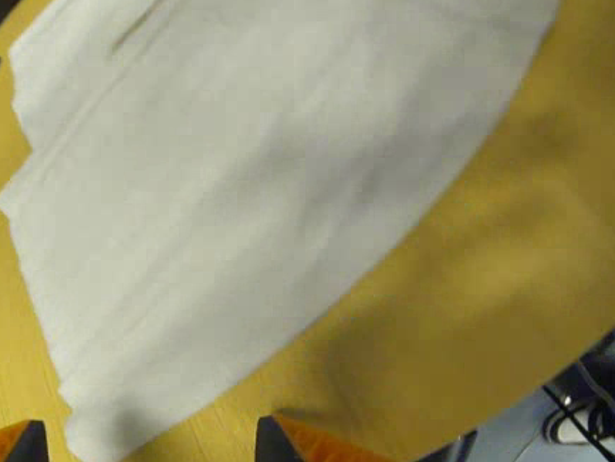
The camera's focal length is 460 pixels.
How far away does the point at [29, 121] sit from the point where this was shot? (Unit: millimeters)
About 345 mm
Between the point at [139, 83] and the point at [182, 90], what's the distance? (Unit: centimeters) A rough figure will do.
About 5 cm
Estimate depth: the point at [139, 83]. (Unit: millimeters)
About 277 mm
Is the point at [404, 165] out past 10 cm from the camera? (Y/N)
Y
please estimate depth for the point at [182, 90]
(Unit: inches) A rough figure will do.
About 10 in
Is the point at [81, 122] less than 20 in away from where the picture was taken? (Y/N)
Y
